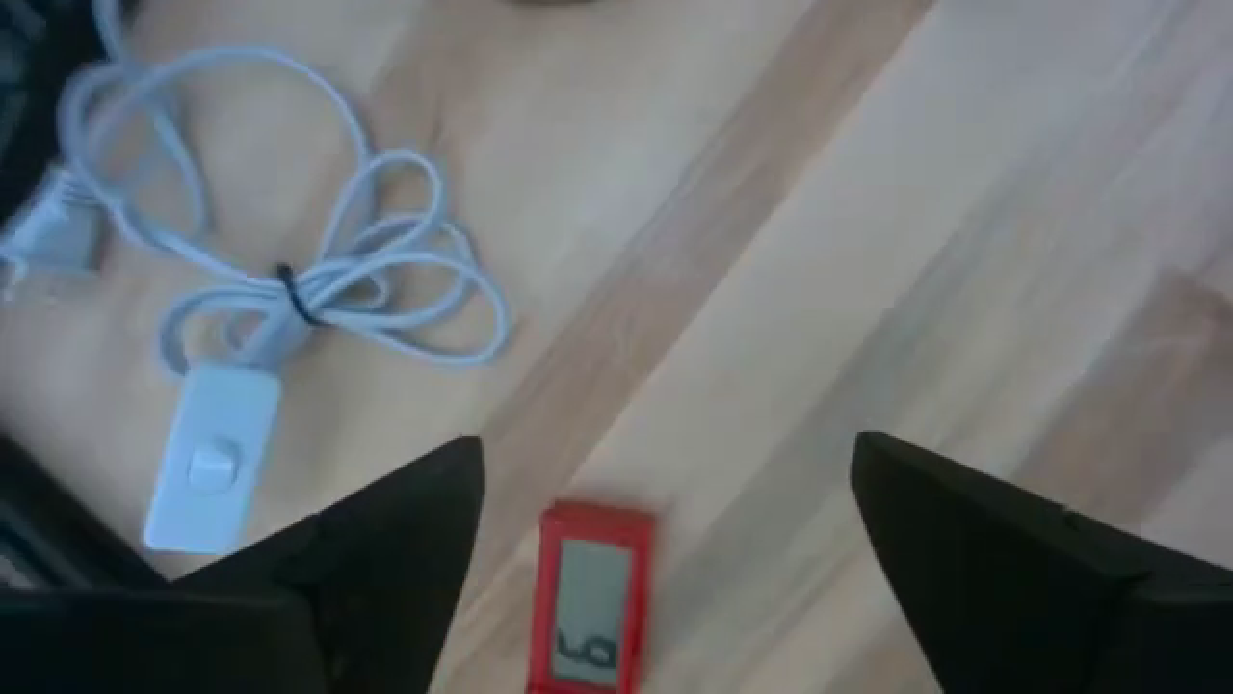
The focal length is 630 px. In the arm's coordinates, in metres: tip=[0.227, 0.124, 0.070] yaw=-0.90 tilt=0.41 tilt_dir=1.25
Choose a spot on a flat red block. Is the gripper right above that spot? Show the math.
Flat red block: pixel (586, 602)
Where the gripper would land: (719, 411)
Gap right in the image ≈ -0.041 m
Gap up in the image ≈ -0.060 m
Image right, in the arm's axes = (cos(yaw), sin(yaw)) = (cos(-0.90), sin(-0.90)) = (0.622, -0.783)
Image up, in the arm's axes = (-sin(yaw), cos(yaw)) = (0.783, 0.622)
Move = gap right * image right + gap up * image up = -0.041 * (0.622, -0.783) + (-0.060) * (0.783, 0.622) = (-0.072, -0.005) m
Target = tip + move = (0.227, 0.124) + (-0.072, -0.005) = (0.155, 0.119) m
Length of the move = sqrt((-0.072)^2 + (-0.005)^2) = 0.072 m
Lined up (within 0.02 m)? 0.072 >= 0.02, so no
